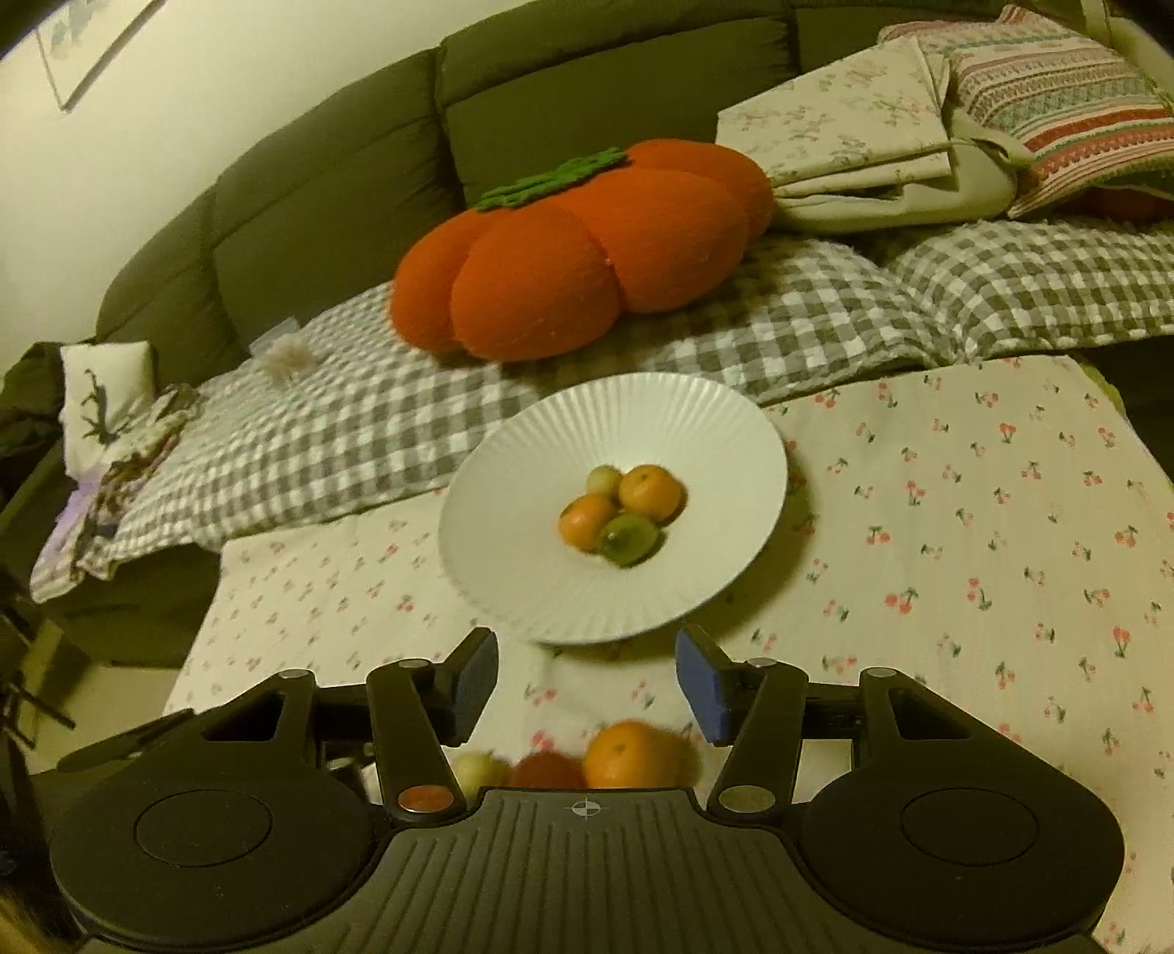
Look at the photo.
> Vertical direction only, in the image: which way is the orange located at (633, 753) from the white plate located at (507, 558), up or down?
down
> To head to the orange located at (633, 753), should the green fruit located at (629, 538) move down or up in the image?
down
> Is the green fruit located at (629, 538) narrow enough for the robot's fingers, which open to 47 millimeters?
yes
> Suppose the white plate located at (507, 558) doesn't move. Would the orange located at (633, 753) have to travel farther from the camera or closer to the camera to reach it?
farther
